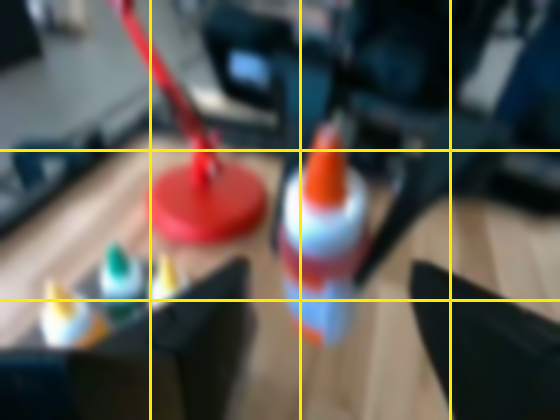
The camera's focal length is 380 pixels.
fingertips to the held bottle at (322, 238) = 1.5 cm
